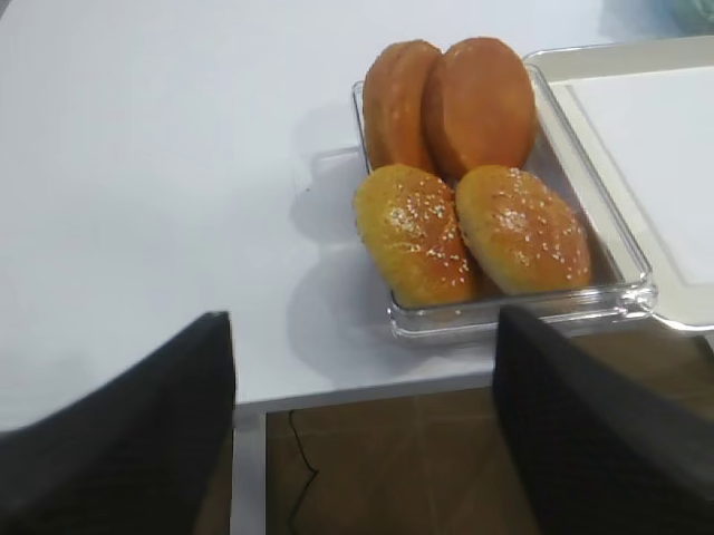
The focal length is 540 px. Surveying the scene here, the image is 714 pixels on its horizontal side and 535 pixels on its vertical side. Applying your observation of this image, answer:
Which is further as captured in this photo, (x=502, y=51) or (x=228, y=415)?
(x=502, y=51)

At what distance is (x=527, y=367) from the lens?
0.101 meters

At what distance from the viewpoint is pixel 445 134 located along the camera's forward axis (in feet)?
1.010

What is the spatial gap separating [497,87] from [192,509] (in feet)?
0.931

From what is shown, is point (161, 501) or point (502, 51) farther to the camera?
point (502, 51)

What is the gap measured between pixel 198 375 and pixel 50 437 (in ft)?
0.098

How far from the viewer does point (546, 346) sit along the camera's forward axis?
9.9 cm

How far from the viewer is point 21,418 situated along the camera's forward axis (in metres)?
0.318

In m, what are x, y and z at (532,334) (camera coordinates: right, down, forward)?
(0.033, 0.018, 0.104)

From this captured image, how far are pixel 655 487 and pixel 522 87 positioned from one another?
298mm

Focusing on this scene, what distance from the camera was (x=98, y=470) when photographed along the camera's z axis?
0.063 meters

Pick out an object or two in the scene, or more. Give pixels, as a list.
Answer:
- table [146, 167]

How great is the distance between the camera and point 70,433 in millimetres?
71

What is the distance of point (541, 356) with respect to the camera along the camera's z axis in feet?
0.312

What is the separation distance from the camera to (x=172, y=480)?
8.7cm

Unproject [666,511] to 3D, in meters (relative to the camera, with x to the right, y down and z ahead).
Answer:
(0.033, 0.028, 0.058)

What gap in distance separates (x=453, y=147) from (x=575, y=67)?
152 mm

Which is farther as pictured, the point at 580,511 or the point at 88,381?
the point at 88,381
